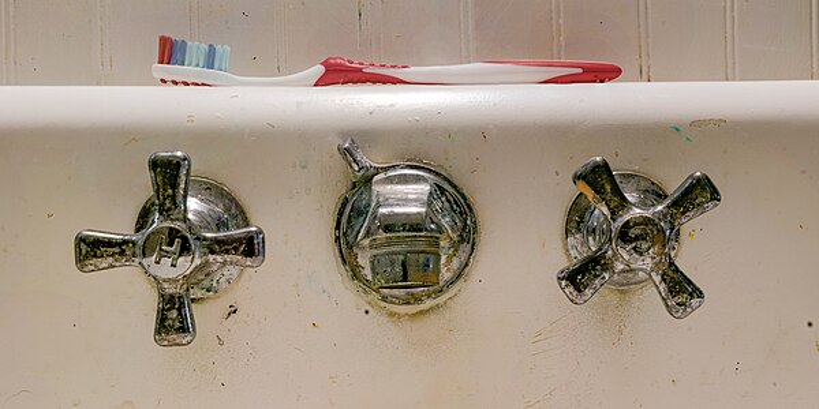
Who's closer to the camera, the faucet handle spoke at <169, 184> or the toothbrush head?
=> faucet handle spoke
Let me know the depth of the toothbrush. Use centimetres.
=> 55.2
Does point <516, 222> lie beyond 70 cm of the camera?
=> No.
